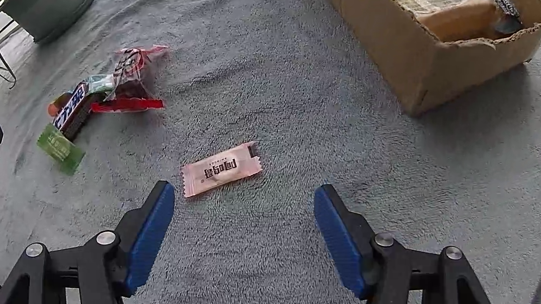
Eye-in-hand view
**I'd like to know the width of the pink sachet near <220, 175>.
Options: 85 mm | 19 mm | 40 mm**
19 mm

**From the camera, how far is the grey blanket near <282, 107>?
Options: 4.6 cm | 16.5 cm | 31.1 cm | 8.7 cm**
16.5 cm

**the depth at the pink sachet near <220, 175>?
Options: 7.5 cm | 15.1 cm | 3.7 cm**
15.1 cm

